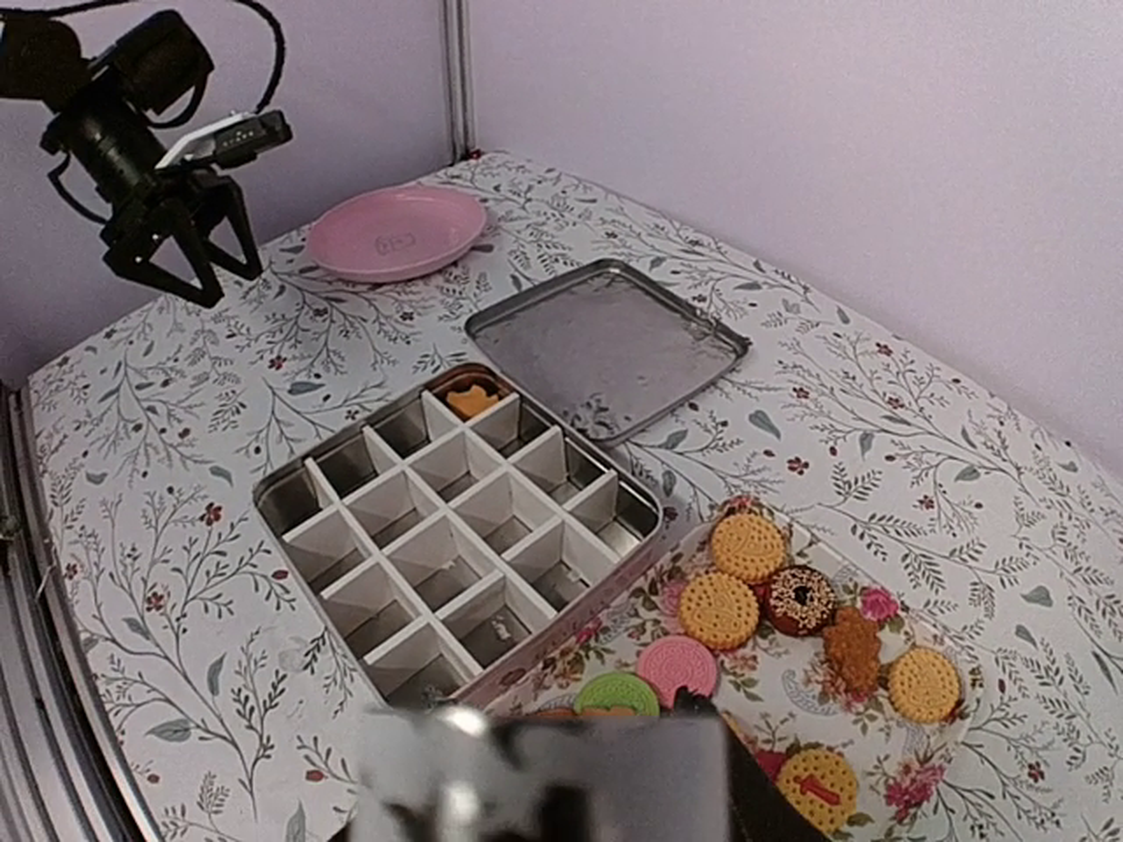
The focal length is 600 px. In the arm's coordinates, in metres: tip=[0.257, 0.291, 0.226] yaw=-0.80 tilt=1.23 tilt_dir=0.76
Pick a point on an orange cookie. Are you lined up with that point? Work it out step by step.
Orange cookie: at (720, 613)
Where the gripper would land if lowered straight down: (561, 835)
Offset right in the image ≈ 0.092 m
Offset up in the image ≈ 0.119 m
Image right, in the arm's axes = (cos(yaw), sin(yaw)) = (cos(-0.80), sin(-0.80)) = (0.697, -0.717)
Image up, in the arm's axes = (-sin(yaw), cos(yaw)) = (0.717, 0.697)
Move = offset right * image right + offset up * image up = 0.092 * (0.697, -0.717) + 0.119 * (0.717, 0.697) = (0.149, 0.017) m
Target = tip + move = (0.257, 0.291) + (0.149, 0.017) = (0.406, 0.308) m
Length of the move = sqrt(0.149^2 + 0.017^2) = 0.150 m
Lined up (within 0.02 m)? 0.150 >= 0.02, so no
